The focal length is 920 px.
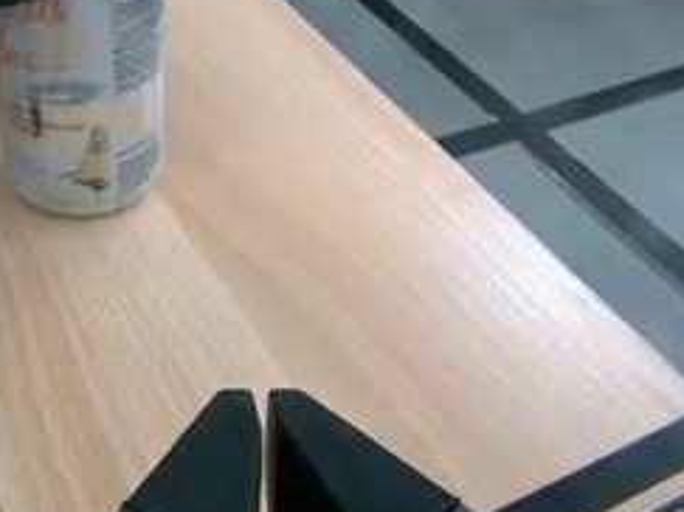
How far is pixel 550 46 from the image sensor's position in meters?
2.323

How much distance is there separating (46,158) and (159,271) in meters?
0.051

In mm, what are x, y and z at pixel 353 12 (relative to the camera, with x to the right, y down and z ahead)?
(19, -607, 2340)

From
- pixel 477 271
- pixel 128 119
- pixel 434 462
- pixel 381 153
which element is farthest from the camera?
pixel 381 153

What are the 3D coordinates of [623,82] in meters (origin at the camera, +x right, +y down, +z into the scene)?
(0.632, -0.396, 2.244)

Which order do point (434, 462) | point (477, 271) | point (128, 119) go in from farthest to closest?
point (477, 271) → point (128, 119) → point (434, 462)

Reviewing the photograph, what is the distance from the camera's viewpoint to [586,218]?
74.34 inches

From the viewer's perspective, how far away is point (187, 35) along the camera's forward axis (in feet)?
1.276

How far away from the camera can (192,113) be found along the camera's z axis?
1.151 ft

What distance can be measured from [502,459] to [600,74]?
6.966 ft

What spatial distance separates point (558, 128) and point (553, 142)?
60 millimetres

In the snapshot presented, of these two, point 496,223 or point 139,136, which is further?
point 496,223

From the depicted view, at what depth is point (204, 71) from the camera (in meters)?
0.371

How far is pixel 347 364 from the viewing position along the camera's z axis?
27.3cm

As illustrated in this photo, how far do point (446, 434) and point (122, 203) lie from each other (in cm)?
13.0

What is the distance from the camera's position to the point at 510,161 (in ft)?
6.507

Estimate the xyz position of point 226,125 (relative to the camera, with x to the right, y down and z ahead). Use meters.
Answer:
(-0.045, -0.050, 0.347)

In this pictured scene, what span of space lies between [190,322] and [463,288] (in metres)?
0.088

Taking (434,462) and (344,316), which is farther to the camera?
(344,316)

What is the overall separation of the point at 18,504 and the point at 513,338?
0.504 feet

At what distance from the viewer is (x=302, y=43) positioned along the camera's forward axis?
0.392 meters

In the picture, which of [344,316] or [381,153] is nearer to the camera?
[344,316]

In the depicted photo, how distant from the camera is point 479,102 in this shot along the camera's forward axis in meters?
2.120
